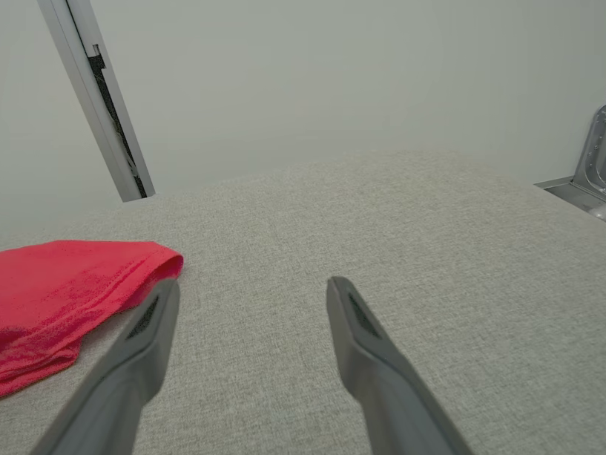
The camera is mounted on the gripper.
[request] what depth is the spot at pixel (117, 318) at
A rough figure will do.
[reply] Approx. 212 millimeters
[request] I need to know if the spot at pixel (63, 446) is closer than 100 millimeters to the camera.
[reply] Yes
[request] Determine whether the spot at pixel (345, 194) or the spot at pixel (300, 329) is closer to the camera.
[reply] The spot at pixel (300, 329)
